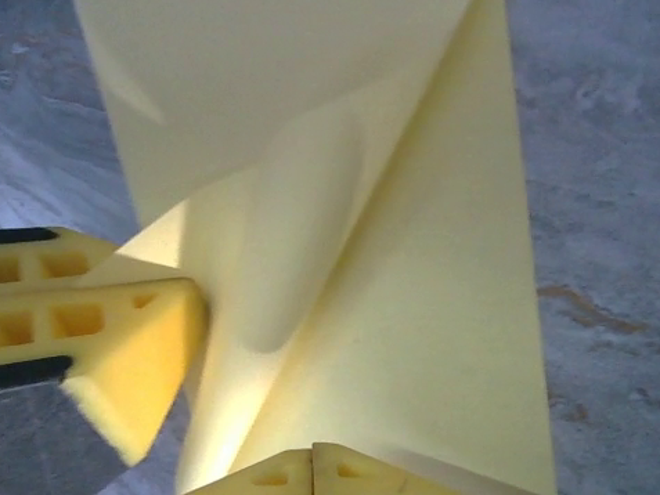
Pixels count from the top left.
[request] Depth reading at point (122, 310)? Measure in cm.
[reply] ~11.3 cm
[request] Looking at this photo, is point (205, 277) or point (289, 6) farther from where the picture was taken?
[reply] point (205, 277)
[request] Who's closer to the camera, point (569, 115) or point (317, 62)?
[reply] point (569, 115)
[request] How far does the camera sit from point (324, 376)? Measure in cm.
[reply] ~11.3 cm
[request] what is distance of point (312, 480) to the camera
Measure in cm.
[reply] ~7.6 cm
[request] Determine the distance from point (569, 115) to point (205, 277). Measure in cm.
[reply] ~8.5 cm
